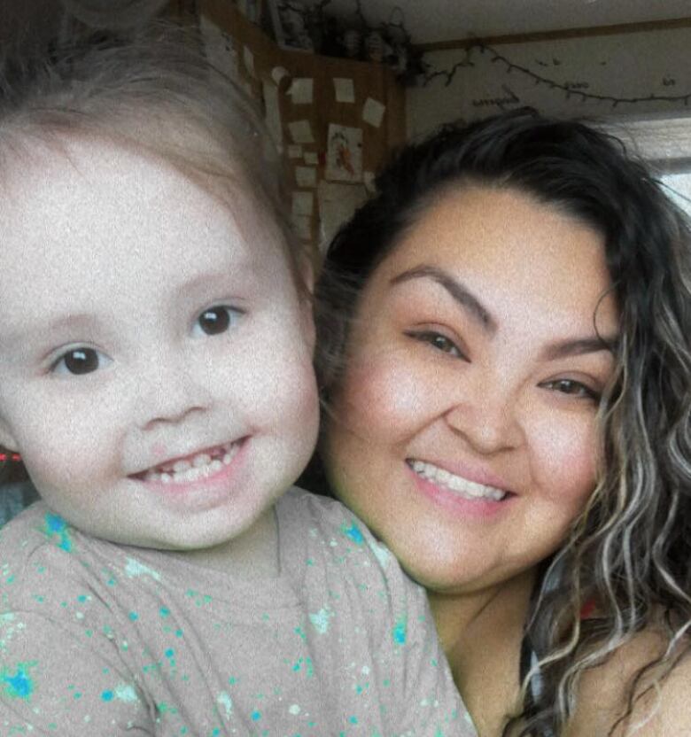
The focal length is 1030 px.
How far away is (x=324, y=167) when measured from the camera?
11.5 feet

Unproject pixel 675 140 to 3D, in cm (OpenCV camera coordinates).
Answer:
(118, -81, 367)

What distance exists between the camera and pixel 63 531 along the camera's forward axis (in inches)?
30.2

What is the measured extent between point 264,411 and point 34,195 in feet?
0.72

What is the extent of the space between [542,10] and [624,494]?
10.5 feet

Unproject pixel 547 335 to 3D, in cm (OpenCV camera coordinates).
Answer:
(20, -3, 101)

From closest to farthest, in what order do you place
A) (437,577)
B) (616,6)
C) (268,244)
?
(268,244), (437,577), (616,6)

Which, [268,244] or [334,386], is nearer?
[268,244]

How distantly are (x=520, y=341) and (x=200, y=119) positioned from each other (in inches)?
15.5

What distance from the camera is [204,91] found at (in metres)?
0.82

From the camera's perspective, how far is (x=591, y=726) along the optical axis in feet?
3.42

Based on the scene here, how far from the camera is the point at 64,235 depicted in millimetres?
672

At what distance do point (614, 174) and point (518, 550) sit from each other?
1.42 feet

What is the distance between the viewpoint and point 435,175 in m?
1.24

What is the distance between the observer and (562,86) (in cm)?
408

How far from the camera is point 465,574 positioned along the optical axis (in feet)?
3.43

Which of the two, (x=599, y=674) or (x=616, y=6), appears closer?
(x=599, y=674)

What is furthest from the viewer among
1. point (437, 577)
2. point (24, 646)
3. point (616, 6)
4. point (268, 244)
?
point (616, 6)

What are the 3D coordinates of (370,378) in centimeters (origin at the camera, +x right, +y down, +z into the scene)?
(3, 1, 107)

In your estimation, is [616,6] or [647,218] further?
[616,6]

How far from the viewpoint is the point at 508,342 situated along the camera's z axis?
1.02 metres

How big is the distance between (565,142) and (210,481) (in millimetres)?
666

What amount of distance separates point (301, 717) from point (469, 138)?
2.38ft
